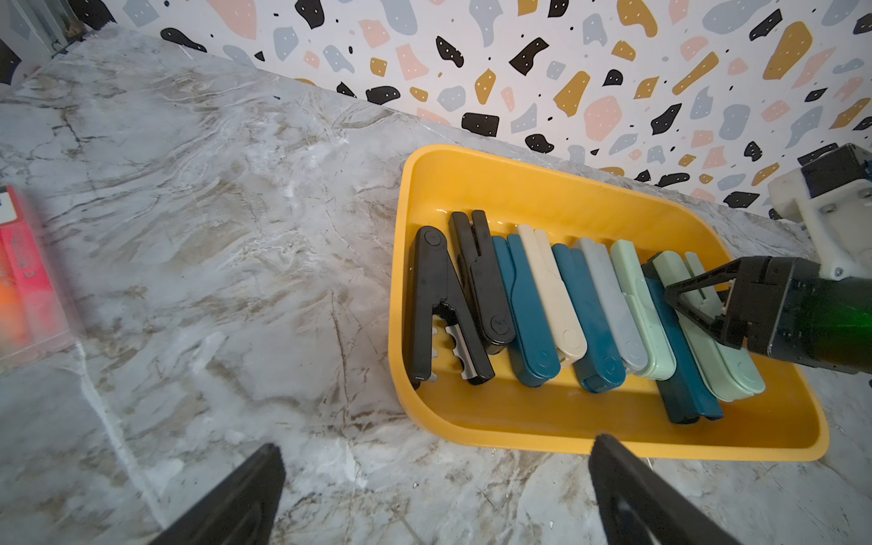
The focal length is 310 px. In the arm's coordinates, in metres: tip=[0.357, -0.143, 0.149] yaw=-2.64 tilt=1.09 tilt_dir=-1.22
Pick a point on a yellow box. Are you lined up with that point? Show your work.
Yellow box: pixel (504, 415)
Spot straight below the gripper: (377, 484)
Gap right in the picture ≈ 0.095 m
Gap up in the picture ≈ 0.044 m
Picture right, in the arm's axes = (cos(yaw), sin(yaw)) = (cos(-2.64), sin(-2.64)) = (-0.877, -0.481)
Picture up, in the arm's axes = (-sin(yaw), cos(yaw)) = (0.481, -0.877)
Move = gap right * picture right + gap up * picture up = 0.095 * (-0.877, -0.481) + 0.044 * (0.481, -0.877) = (-0.062, -0.084) m
Goal = tip + move = (0.357, -0.143) + (-0.062, -0.084) = (0.295, -0.227) m
Distance to move = sqrt((-0.062)^2 + (-0.084)^2) = 0.104 m
Lined up (within 0.02 m)? 0.104 >= 0.02, so no
